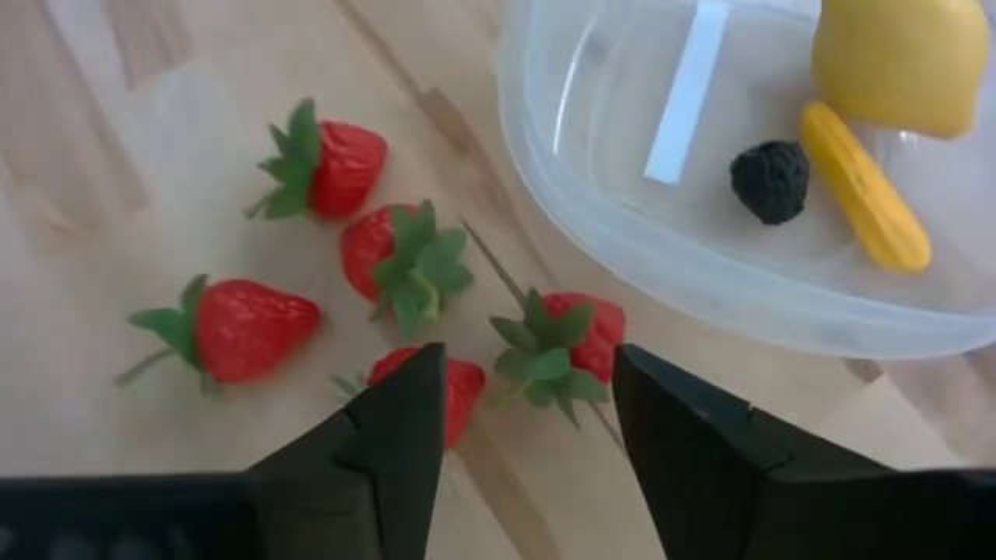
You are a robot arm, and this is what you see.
What's the offset between my fingertips and the dark ball seen at (x=771, y=179), per axis of my own frame?
Right 7.7 centimeters, up 2.9 centimeters, forward 6.7 centimeters

find the forward offset of the yellow lemon seen at (x=903, y=61) from the fingertips along the tool axis
Around 7.4 centimeters

vertical distance from gripper axis to the yellow lemon seen at (x=903, y=61) (tool frame)?
Up 6.4 centimeters

How far is the yellow lemon seen at (x=903, y=61) laterally from where the fingertips are?
Right 11.6 centimeters

